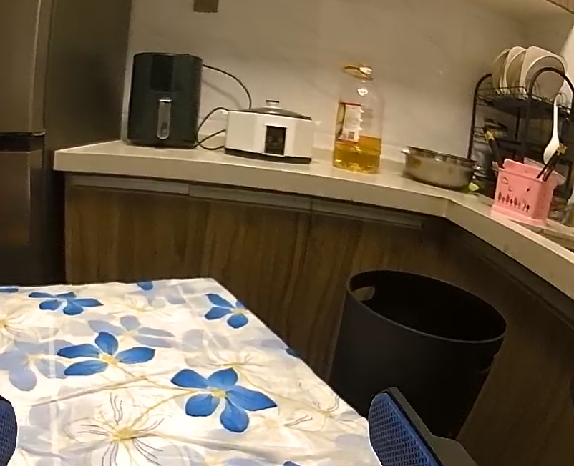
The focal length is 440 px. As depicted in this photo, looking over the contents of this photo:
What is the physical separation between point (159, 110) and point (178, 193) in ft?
1.16

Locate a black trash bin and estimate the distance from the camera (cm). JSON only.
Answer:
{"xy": [419, 338], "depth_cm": 44.3}

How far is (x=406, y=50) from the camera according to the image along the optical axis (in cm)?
151.5

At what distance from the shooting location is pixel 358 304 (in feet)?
1.64

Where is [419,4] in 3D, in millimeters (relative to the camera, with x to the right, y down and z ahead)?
(551, -878, 1472)

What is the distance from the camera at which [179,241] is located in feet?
3.45

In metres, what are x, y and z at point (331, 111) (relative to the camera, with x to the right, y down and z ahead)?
(0.173, -0.438, 1.545)

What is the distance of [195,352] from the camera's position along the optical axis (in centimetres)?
47.8

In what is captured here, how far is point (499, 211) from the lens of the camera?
1.05 meters

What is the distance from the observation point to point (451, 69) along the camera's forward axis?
1.54 metres

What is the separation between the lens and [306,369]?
0.50 meters

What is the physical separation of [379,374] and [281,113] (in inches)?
37.36

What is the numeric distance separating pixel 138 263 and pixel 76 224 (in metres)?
0.19

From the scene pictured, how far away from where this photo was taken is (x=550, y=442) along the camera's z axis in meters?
0.54

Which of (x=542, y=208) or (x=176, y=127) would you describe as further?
(x=176, y=127)

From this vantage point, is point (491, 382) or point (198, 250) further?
point (198, 250)

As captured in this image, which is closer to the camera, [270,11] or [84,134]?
[84,134]

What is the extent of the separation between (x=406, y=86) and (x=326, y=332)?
3.210 feet
